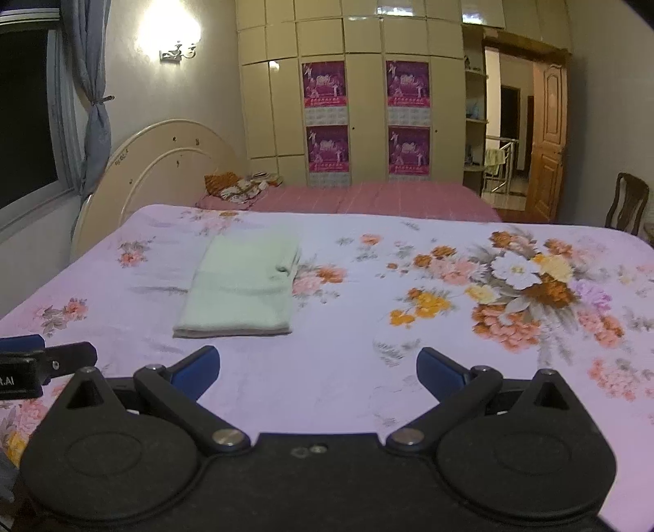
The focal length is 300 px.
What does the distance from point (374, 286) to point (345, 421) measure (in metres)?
0.288

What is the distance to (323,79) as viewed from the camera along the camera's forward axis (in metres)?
2.343

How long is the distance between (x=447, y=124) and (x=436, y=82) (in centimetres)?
42.7

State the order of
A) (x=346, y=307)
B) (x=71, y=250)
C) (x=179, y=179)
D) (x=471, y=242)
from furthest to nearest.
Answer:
1. (x=179, y=179)
2. (x=71, y=250)
3. (x=471, y=242)
4. (x=346, y=307)

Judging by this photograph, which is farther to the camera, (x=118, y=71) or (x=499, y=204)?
(x=499, y=204)

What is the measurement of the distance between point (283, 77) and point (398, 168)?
4.615 ft

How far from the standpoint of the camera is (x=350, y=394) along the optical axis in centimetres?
35.3

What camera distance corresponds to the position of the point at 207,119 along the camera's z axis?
1.988 metres

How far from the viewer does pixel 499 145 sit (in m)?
3.891

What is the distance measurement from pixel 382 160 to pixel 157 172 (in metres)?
2.015

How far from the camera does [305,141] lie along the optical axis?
8.786ft

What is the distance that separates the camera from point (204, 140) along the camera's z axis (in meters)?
1.938

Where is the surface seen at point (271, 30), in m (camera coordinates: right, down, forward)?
(-0.480, -2.336, 2.106)

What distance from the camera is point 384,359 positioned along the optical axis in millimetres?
402

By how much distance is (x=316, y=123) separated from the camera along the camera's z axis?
2.582 m

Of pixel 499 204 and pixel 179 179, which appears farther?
pixel 499 204

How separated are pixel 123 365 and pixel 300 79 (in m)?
2.797

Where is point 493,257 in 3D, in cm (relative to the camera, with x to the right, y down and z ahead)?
(39.6, -5.5, 62.6)

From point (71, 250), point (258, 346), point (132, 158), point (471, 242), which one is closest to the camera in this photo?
point (258, 346)

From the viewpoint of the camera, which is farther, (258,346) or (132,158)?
(132,158)

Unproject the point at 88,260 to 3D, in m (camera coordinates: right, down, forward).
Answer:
(-0.609, -0.055, 0.618)

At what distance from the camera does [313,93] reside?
2.425 m

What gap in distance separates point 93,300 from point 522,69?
236.77 inches
